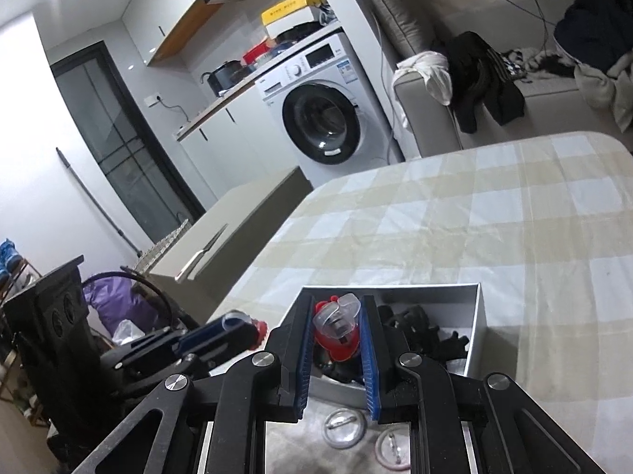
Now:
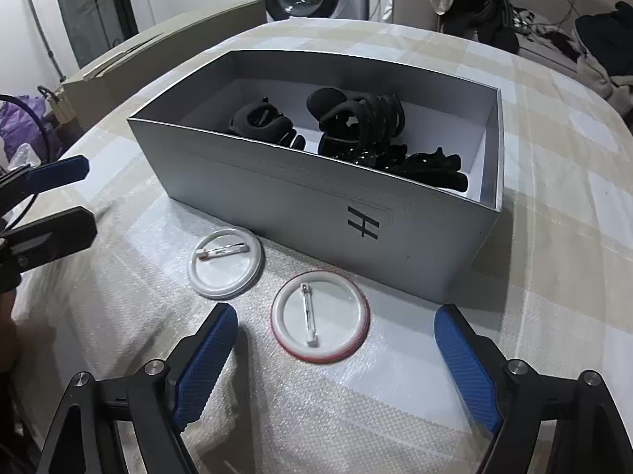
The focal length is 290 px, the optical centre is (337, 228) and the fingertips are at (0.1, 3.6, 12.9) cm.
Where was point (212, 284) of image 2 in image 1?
[338, 441]
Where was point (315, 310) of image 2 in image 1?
[397, 445]
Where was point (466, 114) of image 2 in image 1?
[466, 301]
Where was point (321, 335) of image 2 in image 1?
[402, 457]
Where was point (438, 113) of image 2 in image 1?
[447, 304]
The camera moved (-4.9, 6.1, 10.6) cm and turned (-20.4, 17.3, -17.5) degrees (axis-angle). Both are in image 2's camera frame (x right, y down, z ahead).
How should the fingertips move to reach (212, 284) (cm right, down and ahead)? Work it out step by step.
Same point in image 1: (338, 441)
Lens distortion: too large to triangulate
Depth by eye ~ 13.2 cm
Right of the camera ~ -6.2 cm
Down from the camera ~ 2.8 cm
Offset = (right, down, depth) - fingertips = (-6.2, 2.8, 13.2) - (0.1, 3.6, 12.9) = (-6.3, -0.8, 0.3) cm
Between the fingers? no
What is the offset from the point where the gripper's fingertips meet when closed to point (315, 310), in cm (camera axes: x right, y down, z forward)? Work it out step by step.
Same point in image 1: (397, 445)
Lens distortion: significant, but it mostly cancels in the depth
Without the rotation = (397, 445) rotated by (20.4, -17.3, 17.5) degrees = (263, 310)
Shift in x = 263 - 315 = -52 px
Pixels from centre = 263 - 337 = -74 px
Depth = (focal length * move right - pixels from centre * move ahead) / shift = (290 * (-4.9) - (-74) * 10.6) / (-52) = (-1421 - (-784.4)) / (-52) = -636.6 / (-52) = 12.2 cm
Right of the camera ~ -1.0 cm
Down from the camera ~ 3.6 cm
Offset = (right, down, depth) - fingertips = (-1.0, 3.6, 12.2) - (0.1, 3.6, 12.9) = (-1.1, 0.0, -0.7) cm
Between the fingers? yes
